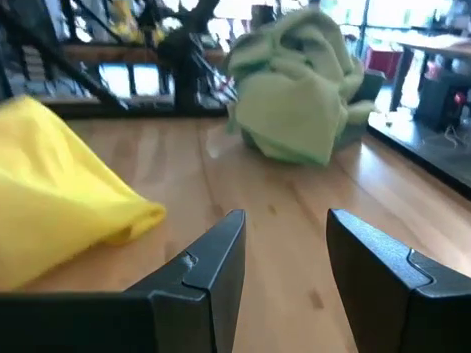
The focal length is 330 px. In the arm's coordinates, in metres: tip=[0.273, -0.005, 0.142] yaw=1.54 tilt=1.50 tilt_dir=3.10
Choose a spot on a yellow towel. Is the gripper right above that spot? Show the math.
Yellow towel: pixel (41, 201)
Where the gripper would land: below the picture
Error right in the picture ≈ -0.174 m
Error up in the picture ≈ 0.118 m
Picture right, in the arm's axes = (cos(yaw), sin(yaw)) = (cos(1.54), sin(1.54)) = (0.031, 1.000)
Picture up, in the arm's axes = (-sin(yaw), cos(yaw)) = (-1.000, 0.031)
Move = error right × picture right + error up × picture up = -0.174 × (0.031, 1.000) + 0.118 × (-1.000, 0.031) = (-0.123, -0.170) m
Target = tip + move = (0.273, -0.005) + (-0.123, -0.170) = (0.150, -0.175) m
Distance to move = √((-0.123)² + (-0.170)²) = 0.210 m
Lined up (within 0.02 m)? 0.210 ≥ 0.02, so no
